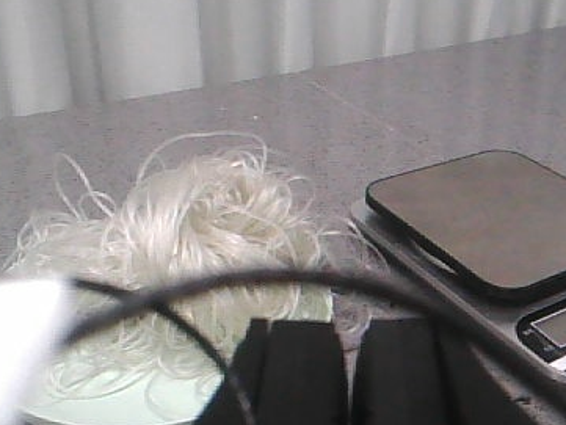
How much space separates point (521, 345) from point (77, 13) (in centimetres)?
51.6

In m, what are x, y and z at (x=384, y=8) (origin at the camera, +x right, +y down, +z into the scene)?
(0.113, -0.227, 0.843)

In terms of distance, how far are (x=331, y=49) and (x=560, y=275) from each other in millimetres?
490

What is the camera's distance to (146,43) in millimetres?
730

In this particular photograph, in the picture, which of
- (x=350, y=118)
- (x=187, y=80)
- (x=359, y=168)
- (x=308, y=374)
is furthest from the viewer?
(x=187, y=80)

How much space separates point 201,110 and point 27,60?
0.496 ft

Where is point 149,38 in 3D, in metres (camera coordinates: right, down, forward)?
(-0.123, -0.162, 0.728)

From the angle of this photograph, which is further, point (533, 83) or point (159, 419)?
point (533, 83)

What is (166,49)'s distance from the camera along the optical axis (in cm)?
73.7

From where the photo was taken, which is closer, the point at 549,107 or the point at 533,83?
the point at 549,107

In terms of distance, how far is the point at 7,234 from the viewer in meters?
0.523

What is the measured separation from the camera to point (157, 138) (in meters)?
0.665

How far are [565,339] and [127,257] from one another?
8.78 inches

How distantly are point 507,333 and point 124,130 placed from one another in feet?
1.331

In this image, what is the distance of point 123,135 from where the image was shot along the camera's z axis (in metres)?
0.668

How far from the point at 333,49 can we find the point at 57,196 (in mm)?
385

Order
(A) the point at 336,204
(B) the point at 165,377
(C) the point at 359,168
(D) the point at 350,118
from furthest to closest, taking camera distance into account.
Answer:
1. (D) the point at 350,118
2. (C) the point at 359,168
3. (A) the point at 336,204
4. (B) the point at 165,377

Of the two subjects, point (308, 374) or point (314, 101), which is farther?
point (314, 101)

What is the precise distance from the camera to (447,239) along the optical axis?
0.439m

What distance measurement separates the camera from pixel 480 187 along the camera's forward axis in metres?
0.495

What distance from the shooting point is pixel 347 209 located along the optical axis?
54.7 centimetres

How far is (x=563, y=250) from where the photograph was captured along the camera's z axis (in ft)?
1.407

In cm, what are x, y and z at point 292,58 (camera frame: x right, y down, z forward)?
(1.0, -16.2, 80.7)
